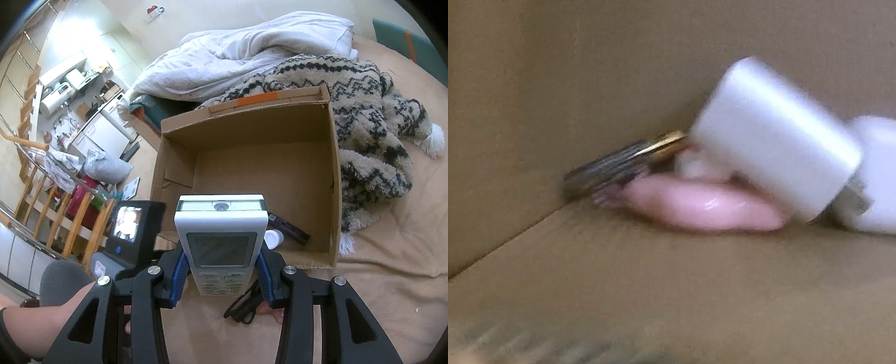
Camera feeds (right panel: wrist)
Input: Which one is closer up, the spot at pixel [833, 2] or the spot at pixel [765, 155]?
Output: the spot at pixel [765, 155]
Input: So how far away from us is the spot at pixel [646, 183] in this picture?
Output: 10.5 centimeters
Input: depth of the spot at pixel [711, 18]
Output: 12.6 centimeters
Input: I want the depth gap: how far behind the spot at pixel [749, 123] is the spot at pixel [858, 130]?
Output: 2.1 centimeters
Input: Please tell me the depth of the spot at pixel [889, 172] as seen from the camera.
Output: 11.1 centimeters
